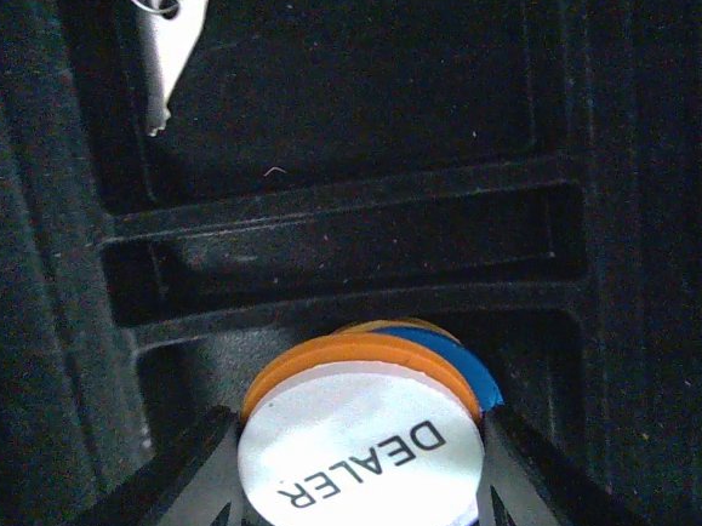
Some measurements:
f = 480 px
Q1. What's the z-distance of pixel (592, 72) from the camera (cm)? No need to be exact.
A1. 8 cm

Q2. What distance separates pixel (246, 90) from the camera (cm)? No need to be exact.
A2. 11 cm

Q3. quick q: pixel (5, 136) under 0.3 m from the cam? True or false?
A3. true

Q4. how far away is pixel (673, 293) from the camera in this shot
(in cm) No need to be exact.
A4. 10 cm

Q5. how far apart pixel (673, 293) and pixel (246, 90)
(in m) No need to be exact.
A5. 0.11 m

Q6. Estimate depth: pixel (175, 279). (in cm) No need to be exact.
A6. 12 cm

